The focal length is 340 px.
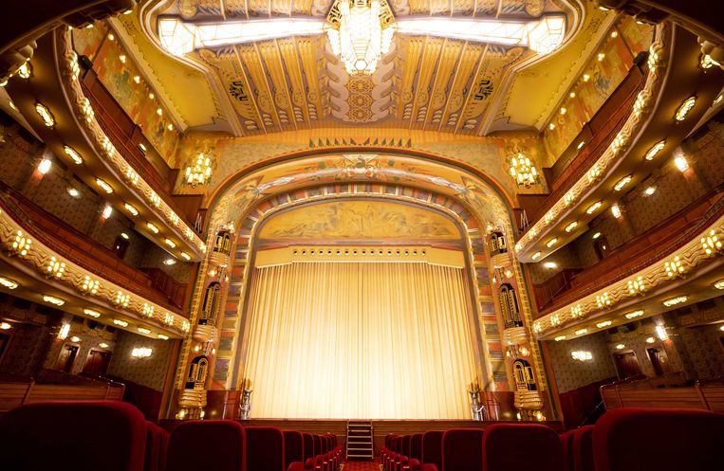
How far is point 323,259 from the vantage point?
46.0 feet

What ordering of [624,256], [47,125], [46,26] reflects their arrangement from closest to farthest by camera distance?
1. [46,26]
2. [47,125]
3. [624,256]

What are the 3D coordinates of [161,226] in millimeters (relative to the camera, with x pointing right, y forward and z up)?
(-5942, 10133, 253)

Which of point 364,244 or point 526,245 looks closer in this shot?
point 526,245

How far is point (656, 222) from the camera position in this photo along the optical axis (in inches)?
377

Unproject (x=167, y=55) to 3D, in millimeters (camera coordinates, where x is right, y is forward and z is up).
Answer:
(-5813, 10203, 5388)

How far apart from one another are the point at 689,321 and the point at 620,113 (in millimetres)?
6014

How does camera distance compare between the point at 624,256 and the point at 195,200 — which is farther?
the point at 195,200

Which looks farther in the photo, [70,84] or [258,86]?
[258,86]

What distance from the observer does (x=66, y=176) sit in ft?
32.9

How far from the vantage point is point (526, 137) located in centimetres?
1336

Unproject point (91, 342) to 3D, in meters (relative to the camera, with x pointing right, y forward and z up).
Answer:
(-8.78, 11.09, -3.48)

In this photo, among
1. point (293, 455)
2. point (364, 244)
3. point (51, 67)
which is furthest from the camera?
point (364, 244)

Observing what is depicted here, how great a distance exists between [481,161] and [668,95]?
695 centimetres

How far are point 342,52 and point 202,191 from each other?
690cm

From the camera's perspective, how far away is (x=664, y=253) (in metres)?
6.64

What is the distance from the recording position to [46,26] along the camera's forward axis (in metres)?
2.58

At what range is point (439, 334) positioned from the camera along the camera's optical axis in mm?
13438

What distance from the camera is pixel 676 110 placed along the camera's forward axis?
252 inches

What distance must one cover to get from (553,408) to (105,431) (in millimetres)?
11215

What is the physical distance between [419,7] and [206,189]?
9103 millimetres

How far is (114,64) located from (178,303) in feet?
24.0

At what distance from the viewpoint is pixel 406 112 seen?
12797mm
